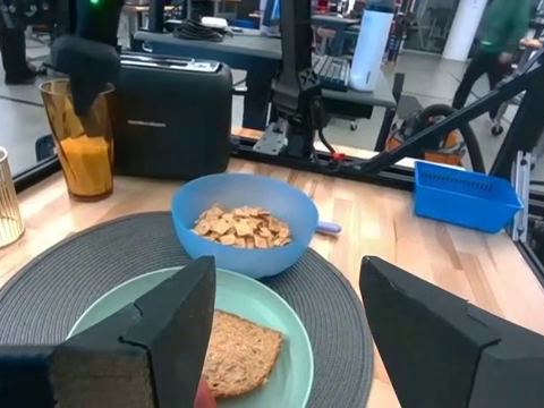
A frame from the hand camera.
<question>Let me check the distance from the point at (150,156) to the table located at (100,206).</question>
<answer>11.6 cm</answer>
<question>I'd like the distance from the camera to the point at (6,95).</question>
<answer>366.4 cm</answer>
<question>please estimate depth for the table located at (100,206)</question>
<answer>51.2 cm</answer>
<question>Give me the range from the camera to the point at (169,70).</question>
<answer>53.2 cm</answer>
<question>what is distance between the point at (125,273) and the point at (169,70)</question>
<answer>30.3 cm</answer>
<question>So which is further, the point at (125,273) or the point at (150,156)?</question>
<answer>the point at (150,156)</answer>
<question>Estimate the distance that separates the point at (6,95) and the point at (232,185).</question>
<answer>430.2 cm</answer>
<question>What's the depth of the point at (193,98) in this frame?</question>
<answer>54.1 cm</answer>
